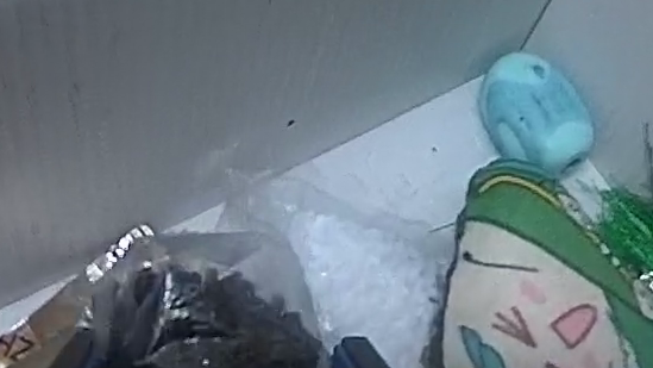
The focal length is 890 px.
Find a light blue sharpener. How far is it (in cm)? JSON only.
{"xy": [532, 108], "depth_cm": 23.9}
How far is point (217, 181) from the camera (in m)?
0.222
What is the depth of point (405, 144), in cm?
25.1
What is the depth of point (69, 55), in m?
0.153
